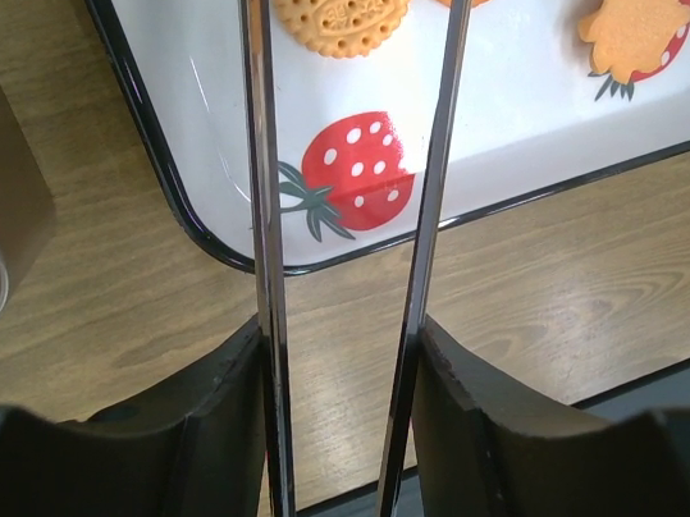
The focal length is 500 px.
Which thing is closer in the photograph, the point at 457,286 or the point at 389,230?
the point at 389,230

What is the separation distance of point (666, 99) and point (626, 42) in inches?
1.94

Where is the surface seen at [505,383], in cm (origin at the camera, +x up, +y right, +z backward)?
(-2.2, 2.9, -8.9)

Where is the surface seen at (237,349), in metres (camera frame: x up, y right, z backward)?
(-0.020, -0.023, -0.109)

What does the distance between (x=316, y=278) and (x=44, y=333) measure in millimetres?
113

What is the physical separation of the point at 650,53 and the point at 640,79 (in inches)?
0.83

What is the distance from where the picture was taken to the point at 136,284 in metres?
0.202

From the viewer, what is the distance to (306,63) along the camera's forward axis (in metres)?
0.180

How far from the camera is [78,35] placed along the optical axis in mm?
161

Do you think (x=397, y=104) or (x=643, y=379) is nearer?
(x=397, y=104)

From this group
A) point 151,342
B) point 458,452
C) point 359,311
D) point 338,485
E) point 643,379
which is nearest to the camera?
point 458,452

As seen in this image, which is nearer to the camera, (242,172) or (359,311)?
(242,172)

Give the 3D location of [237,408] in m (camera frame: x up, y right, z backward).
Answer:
(-0.028, -0.020, -0.094)

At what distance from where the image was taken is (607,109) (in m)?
0.220

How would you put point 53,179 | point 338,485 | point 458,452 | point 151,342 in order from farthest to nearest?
point 338,485, point 151,342, point 53,179, point 458,452

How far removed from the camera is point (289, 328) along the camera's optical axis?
231 mm

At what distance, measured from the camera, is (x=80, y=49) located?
0.533 ft

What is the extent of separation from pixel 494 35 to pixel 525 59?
18 mm

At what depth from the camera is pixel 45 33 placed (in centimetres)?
15.8

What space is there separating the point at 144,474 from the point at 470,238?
0.662ft

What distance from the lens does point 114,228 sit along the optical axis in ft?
0.624

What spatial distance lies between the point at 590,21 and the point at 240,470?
196 mm

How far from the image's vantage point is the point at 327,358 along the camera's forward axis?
0.802ft
